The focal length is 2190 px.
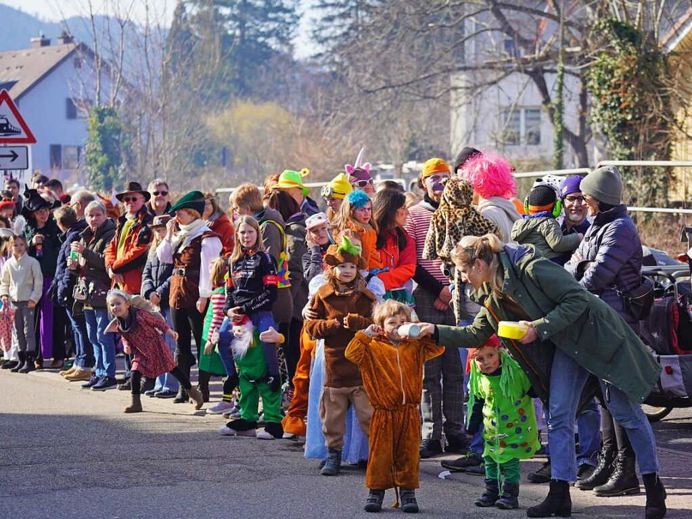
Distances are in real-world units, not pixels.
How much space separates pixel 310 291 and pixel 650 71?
96.8 ft

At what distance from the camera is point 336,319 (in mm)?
15102

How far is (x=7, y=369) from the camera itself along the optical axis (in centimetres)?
2697

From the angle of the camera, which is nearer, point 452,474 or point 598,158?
point 452,474

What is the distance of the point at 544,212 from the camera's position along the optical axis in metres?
15.7

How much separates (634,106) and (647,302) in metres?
30.9

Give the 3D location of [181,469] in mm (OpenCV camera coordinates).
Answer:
(-1151, 1468, 15367)

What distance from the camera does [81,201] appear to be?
1049 inches

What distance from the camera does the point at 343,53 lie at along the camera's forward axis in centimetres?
6756

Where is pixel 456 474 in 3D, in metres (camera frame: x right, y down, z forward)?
(0.77, 1.48, 15.19)

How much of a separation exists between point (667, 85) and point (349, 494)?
3052cm

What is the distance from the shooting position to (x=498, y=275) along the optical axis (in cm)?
1250

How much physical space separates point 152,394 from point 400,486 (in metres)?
9.44

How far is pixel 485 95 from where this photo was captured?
7550 cm

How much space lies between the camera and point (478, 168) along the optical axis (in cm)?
1605

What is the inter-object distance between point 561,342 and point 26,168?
18831 mm

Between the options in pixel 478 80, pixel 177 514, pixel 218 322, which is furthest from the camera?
pixel 478 80

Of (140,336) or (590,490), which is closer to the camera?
(590,490)

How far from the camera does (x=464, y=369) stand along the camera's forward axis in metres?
17.1

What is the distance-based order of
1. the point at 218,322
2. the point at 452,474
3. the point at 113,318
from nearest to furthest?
the point at 452,474
the point at 218,322
the point at 113,318

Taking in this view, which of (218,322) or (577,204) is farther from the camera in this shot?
(218,322)

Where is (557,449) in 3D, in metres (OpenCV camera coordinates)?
(1.24, 1.11, 12.80)

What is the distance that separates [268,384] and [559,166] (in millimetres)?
44468
